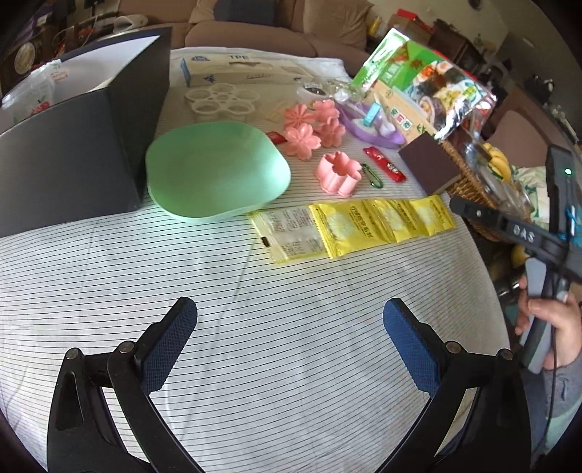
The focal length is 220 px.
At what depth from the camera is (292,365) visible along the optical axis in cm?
14.3

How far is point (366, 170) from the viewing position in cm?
29.0

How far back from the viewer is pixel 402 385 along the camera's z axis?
150 mm

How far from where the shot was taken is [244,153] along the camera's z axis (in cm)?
23.2

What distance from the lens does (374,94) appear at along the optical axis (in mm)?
405

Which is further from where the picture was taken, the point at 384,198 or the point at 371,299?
the point at 384,198

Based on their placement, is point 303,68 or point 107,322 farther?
point 303,68

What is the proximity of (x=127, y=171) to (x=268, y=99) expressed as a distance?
27.9 cm

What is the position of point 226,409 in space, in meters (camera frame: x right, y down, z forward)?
(-0.042, 0.119, 0.114)

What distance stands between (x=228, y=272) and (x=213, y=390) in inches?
3.57

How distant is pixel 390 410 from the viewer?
0.135m

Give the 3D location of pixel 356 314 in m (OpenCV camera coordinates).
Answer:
(0.058, 0.068, 0.177)

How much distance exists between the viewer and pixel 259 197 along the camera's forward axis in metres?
0.207

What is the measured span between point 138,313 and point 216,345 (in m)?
0.063

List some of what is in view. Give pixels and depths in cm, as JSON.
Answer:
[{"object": "tissue box", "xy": [239, 69], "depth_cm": 34.7}, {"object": "white mould", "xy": [222, 98], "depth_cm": 27.7}, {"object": "green carabiner", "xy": [372, 177], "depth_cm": 28.6}, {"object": "pink flower cutter", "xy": [338, 174], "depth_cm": 24.4}, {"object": "brown sponge block", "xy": [429, 167], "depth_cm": 29.5}, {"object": "green plate", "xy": [215, 170], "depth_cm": 21.2}]

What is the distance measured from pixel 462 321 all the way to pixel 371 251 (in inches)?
6.44

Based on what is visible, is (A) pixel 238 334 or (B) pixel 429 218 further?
(B) pixel 429 218

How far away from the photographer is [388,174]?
29.9 centimetres
